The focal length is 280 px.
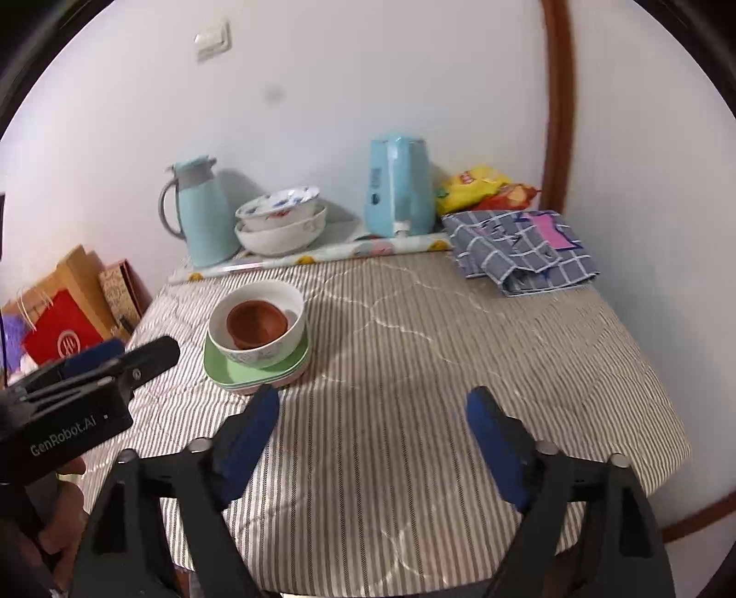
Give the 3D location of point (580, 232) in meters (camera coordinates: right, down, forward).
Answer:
(0.533, -0.206, 0.565)

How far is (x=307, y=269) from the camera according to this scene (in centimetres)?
51.1

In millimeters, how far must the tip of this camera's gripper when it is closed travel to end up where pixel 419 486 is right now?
167

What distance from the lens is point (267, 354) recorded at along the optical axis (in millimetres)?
287

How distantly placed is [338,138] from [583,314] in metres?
0.602

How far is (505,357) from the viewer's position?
0.333 m

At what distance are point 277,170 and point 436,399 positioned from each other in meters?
0.590

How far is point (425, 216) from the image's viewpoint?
0.531 m

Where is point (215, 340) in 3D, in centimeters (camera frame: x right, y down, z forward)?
(-18.2, 3.1, 28.9)

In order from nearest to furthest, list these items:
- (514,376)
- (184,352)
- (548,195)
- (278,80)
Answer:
(514,376) < (184,352) < (278,80) < (548,195)

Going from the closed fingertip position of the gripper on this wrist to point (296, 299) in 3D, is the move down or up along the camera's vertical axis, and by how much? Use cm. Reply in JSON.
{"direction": "up", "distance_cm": 5.3}

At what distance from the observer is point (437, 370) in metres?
0.326

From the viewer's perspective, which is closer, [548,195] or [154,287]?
[548,195]

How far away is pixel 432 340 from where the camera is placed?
1.196 ft

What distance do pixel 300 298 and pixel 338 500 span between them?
22.9 centimetres

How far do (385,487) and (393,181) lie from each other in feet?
1.411

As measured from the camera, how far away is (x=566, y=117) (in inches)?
17.85

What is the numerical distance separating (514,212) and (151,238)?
935 mm

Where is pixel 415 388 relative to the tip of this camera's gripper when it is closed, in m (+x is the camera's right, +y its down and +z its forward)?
(0.046, 0.050, 0.182)

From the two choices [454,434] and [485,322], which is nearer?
[454,434]

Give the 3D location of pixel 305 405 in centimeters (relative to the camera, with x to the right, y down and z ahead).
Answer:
(-7.7, 10.4, 30.2)

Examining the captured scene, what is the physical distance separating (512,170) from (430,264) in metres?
0.404

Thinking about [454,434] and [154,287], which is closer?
[454,434]

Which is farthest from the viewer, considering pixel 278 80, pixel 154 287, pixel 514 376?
pixel 154 287

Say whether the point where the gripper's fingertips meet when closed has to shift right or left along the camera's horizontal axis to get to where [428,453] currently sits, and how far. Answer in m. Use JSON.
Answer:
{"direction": "right", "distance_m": 0.053}

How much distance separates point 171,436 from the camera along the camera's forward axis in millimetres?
267

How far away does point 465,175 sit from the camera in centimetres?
56.6
